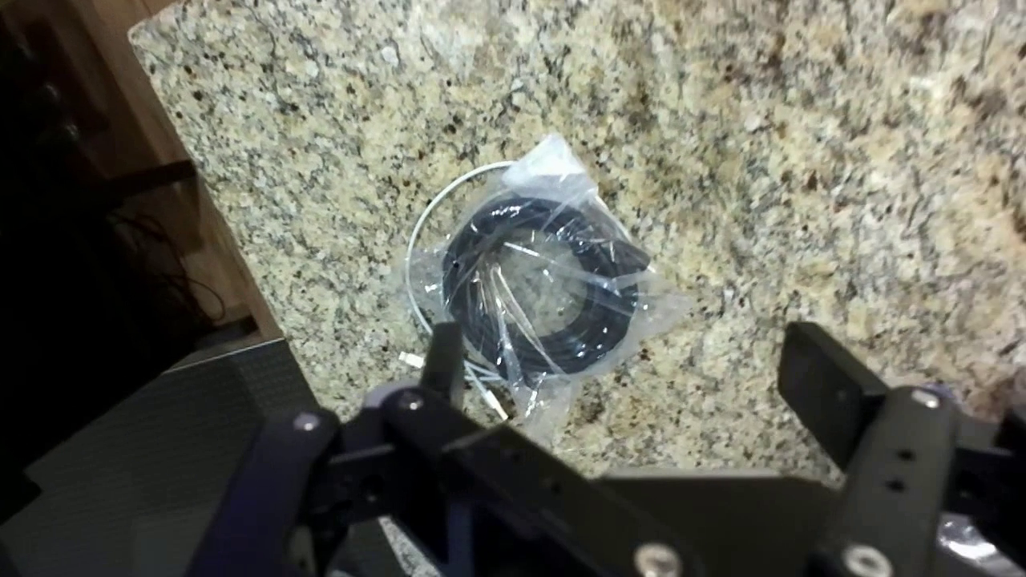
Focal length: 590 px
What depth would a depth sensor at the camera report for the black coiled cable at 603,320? 41.1cm
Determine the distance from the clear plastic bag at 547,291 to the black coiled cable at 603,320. 4.5cm
